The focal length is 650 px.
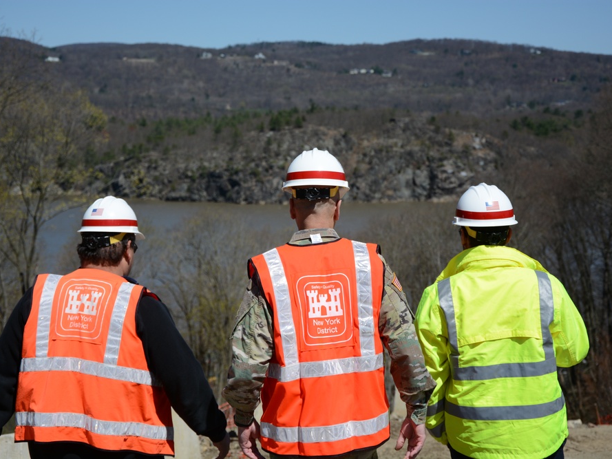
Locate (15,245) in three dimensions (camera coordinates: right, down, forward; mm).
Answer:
(-10904, 595, 24378)

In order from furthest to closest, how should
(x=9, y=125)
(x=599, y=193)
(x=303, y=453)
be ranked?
(x=599, y=193)
(x=9, y=125)
(x=303, y=453)

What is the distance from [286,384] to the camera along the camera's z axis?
2847mm

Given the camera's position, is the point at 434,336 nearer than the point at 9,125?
Yes

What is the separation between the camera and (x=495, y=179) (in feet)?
146

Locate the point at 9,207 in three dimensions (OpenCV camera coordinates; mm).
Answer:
(-10617, -790, 23297)

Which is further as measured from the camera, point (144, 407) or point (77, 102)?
point (77, 102)

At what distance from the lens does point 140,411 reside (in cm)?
295

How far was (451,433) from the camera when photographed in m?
3.29

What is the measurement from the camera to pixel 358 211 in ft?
220

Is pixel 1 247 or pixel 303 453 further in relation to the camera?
pixel 1 247

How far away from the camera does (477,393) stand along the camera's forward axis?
10.4 feet

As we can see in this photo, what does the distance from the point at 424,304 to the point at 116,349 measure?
59.0 inches

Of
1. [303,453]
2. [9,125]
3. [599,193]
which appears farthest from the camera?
[599,193]

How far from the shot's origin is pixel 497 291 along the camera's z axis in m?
3.23

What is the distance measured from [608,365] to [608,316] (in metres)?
7.77

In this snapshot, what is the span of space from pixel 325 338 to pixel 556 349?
4.23 feet

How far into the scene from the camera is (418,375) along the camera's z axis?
9.73 ft

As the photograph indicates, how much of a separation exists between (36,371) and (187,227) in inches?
1357

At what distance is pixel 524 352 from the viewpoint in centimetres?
321

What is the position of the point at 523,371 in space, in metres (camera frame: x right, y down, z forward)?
(1.08, 0.71, 3.19)

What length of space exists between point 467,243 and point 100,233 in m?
1.91

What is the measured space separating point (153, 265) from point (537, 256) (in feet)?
69.2
